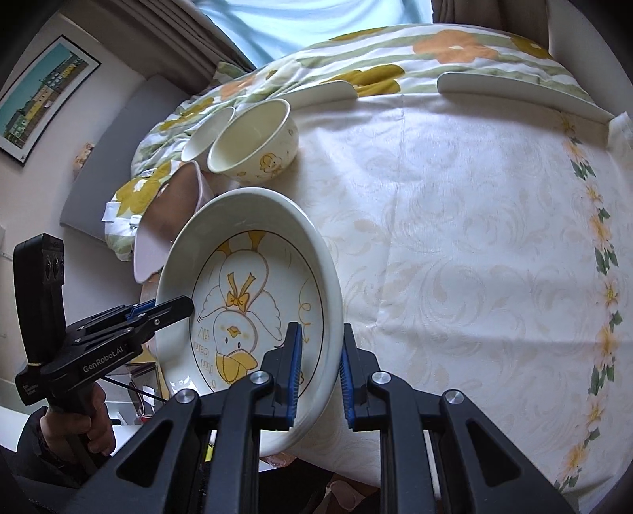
Measured from the camera, the closer of pixel <489, 249> and pixel <219, 133> is pixel <489, 249>.
Of pixel <355, 272> and pixel <160, 160>, the camera is farther from pixel <160, 160>.
In this image, the depth of pixel <451, 385> is roughly 13.2 centimeters.
Pixel <234, 317> sits 16.4 centimeters from the camera.
The distance from the camera to pixel <459, 381> is 13.0 centimeters.
